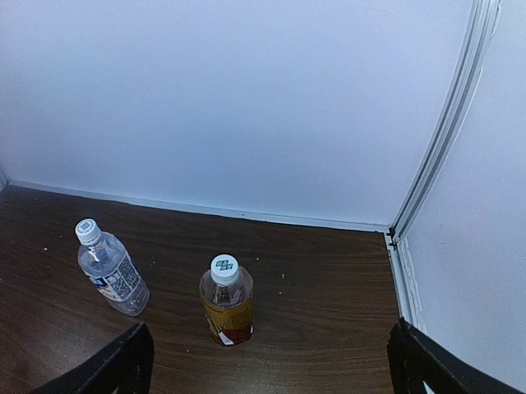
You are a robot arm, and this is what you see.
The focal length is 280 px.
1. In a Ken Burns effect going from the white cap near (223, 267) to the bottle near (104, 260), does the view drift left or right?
Left
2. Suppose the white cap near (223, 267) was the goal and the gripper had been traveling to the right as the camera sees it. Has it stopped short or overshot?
Overshot
